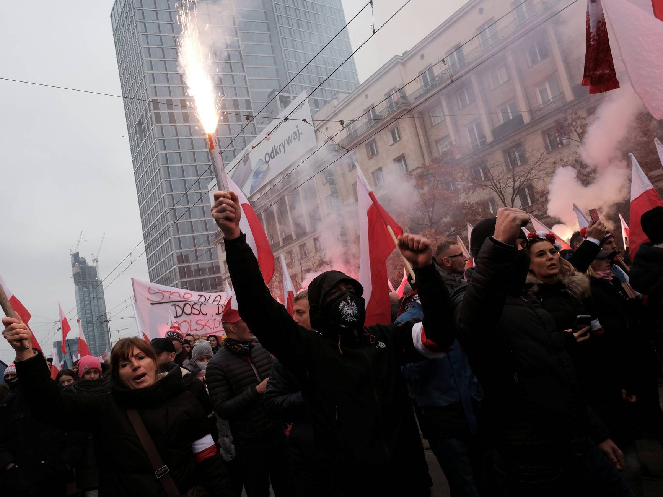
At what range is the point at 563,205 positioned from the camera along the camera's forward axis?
20345mm

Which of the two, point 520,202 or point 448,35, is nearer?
point 520,202

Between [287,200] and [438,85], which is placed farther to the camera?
[287,200]

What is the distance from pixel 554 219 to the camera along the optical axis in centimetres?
2080

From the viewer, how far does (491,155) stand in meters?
24.0

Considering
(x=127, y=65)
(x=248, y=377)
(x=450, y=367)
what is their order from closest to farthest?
(x=450, y=367) < (x=248, y=377) < (x=127, y=65)

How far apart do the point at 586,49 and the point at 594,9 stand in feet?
1.23

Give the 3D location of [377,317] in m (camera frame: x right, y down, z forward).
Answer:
(0.50, 0.76, 5.22)

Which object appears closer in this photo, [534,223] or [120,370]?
[120,370]

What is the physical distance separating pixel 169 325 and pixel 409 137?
810 inches

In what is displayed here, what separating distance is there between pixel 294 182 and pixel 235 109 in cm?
3587

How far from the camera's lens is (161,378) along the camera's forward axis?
2.65m

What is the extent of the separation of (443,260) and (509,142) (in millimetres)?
20810

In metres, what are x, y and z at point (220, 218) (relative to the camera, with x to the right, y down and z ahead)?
(-0.44, -0.12, 1.90)

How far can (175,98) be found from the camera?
64924mm

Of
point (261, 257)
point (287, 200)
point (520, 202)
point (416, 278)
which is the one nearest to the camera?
point (416, 278)

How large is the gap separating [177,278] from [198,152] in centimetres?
1914

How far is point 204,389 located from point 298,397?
144 centimetres

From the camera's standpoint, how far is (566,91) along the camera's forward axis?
21400 millimetres

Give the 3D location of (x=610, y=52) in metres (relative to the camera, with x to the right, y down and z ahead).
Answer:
(2.85, -2.01, 4.93)

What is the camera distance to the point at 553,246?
3130mm

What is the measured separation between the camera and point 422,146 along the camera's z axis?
28258mm

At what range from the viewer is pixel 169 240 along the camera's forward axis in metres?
69.4
